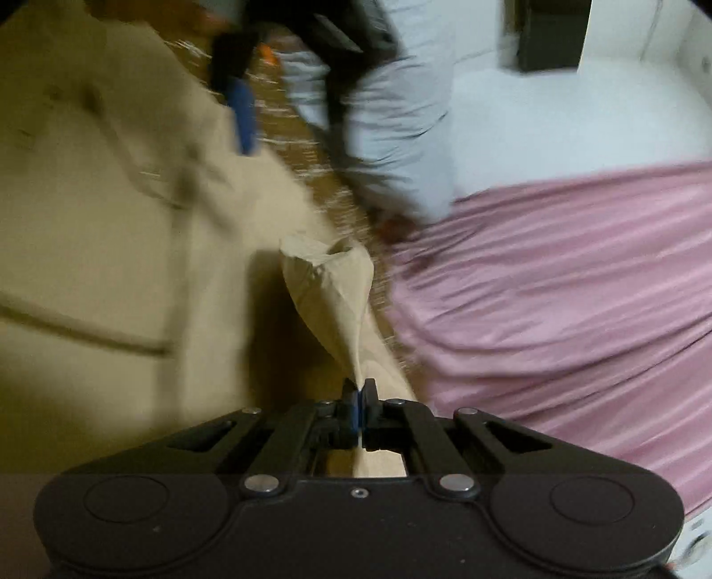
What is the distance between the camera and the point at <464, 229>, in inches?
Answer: The camera is 49.2 in from the point at <464, 229>.
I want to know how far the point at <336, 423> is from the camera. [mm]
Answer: Roughly 99 mm from the viewpoint.
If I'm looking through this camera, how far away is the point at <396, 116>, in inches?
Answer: The camera is 29.5 in from the point at <396, 116>.
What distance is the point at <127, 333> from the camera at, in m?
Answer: Estimated at 0.148 m.
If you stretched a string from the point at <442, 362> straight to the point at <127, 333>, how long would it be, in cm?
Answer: About 97.0 cm apart.
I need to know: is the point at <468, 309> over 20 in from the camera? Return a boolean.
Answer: True
